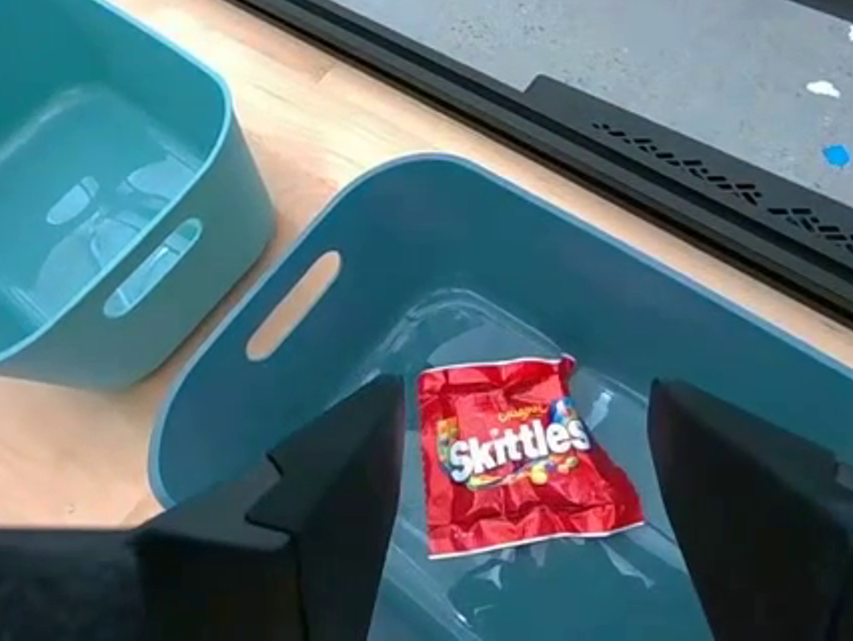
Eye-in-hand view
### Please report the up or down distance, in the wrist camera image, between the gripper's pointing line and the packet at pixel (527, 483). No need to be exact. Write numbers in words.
Down: ninety-five millimetres.

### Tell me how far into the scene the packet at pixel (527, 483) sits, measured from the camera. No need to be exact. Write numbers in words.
Two hundred thirty-six millimetres.

